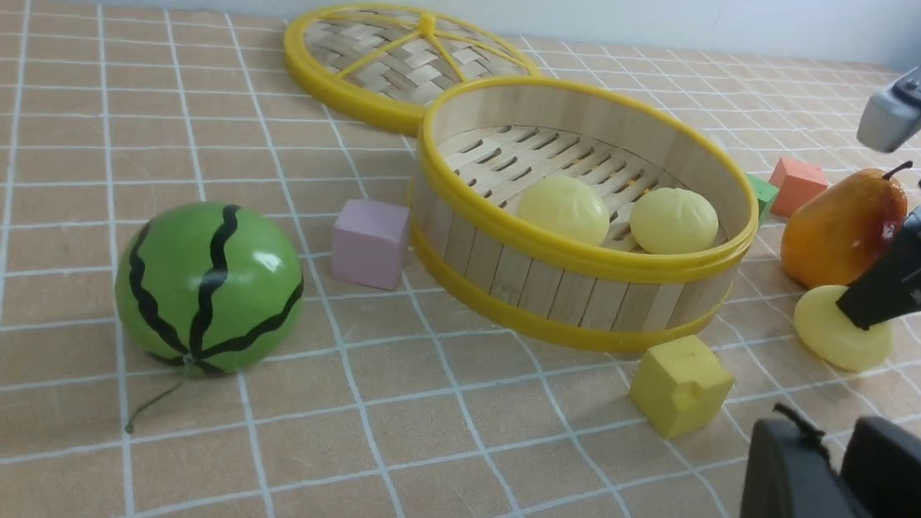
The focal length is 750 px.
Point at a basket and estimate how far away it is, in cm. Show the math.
Location: (613, 299)
Endpoints: (421, 164), (736, 269)
Span in pixels = sqrt((736 - 421)**2 + (269 - 164)**2) = 332 px
Actual span ~ 19.3 cm
Depth = focal length * actual span / span in pixels = 750 * 19.3 / 332 = 43.6 cm
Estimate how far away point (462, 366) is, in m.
0.39
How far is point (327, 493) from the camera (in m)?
0.32
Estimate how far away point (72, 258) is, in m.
0.39
